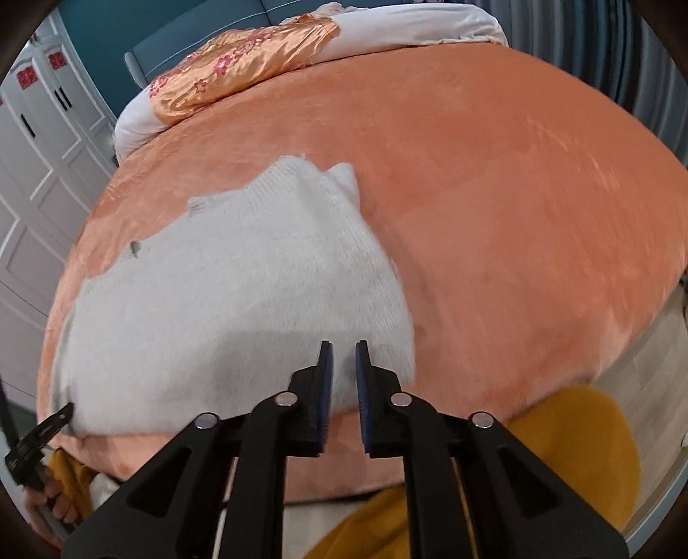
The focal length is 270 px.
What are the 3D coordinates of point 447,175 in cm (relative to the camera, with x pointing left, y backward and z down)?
(-10.2, -22.9, -10.3)

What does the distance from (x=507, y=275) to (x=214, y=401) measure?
0.719 ft

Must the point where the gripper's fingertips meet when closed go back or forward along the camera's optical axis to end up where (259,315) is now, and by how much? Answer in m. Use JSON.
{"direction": "forward", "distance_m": 0.030}

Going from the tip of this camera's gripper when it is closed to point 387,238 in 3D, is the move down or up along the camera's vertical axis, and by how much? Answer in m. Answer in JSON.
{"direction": "up", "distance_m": 0.070}

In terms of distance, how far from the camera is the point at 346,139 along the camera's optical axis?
0.993ft

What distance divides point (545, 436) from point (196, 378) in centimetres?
22.9

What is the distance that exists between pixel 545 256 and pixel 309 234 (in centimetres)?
18.4

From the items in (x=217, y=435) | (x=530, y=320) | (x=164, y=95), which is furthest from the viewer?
(x=164, y=95)

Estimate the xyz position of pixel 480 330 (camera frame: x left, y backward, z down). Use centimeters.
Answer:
(-8.8, -15.2, 3.1)

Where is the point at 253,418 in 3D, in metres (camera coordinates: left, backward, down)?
(0.026, -0.069, 0.041)

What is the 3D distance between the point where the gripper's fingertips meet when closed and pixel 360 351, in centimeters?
1.6

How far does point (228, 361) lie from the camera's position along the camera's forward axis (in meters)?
0.152

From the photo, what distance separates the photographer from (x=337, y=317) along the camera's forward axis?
0.147m

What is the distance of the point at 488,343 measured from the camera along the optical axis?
146mm

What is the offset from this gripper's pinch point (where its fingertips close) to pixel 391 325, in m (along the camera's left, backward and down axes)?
(-0.025, -0.010, -0.013)

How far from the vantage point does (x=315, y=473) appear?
131 millimetres

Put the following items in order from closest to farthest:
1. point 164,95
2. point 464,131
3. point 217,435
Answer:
point 217,435
point 464,131
point 164,95

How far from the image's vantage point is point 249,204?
22.8 cm

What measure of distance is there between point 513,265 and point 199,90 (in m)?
1.071

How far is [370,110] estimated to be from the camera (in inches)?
13.31

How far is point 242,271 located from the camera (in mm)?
182

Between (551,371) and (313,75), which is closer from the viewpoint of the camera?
(551,371)

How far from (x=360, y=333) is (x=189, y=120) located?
3.185 ft

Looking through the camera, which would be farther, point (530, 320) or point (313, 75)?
point (313, 75)

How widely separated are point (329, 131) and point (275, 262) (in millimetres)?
247

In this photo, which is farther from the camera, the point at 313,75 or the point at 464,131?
the point at 313,75

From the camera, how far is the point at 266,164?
1.034ft
